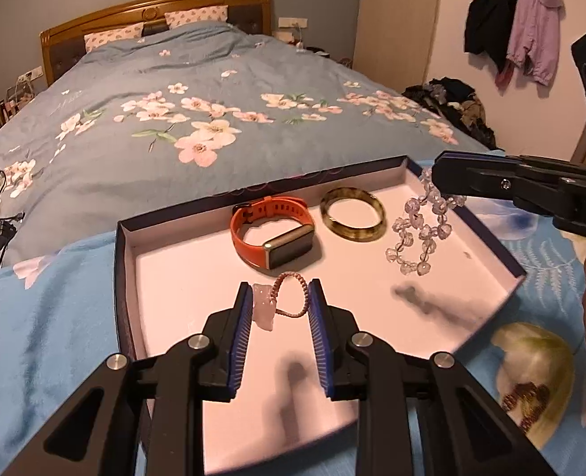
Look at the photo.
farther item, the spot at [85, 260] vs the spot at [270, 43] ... spot at [270, 43]
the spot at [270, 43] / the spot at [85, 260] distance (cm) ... 168
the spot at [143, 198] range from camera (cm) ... 35
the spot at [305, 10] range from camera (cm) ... 170
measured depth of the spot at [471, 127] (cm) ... 122
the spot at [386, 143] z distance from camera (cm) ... 54
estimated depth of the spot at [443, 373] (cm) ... 6
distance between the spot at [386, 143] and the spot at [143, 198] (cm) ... 48
